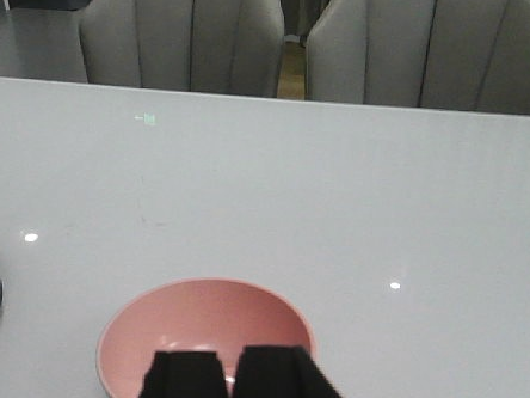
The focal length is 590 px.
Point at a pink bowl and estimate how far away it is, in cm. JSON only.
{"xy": [210, 314], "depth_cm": 42.1}
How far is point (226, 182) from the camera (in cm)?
67.5
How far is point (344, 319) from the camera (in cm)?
46.9
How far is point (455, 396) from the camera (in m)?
0.400
